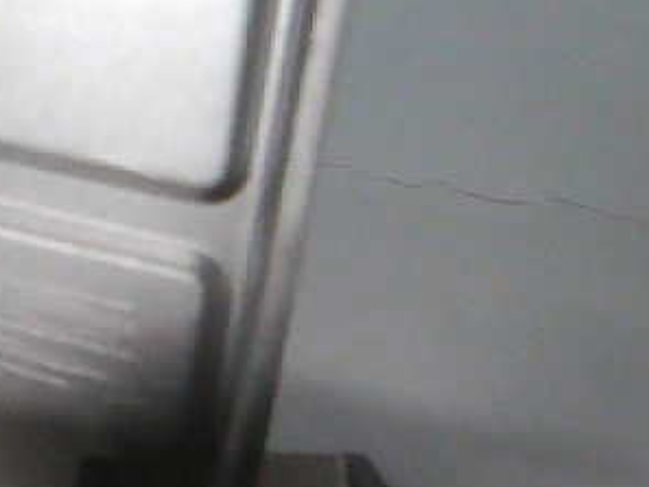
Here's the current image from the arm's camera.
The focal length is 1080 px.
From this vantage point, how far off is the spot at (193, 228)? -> 10.7 cm.
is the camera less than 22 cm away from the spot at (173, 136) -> Yes.
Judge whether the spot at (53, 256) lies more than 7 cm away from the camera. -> Yes.
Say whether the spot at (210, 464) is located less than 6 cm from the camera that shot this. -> No.
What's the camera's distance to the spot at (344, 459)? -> 10.5 cm.
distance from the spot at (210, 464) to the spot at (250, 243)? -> 2.3 cm.
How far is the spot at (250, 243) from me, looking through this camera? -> 10.7 cm.
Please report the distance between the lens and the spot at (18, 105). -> 10.5 cm.
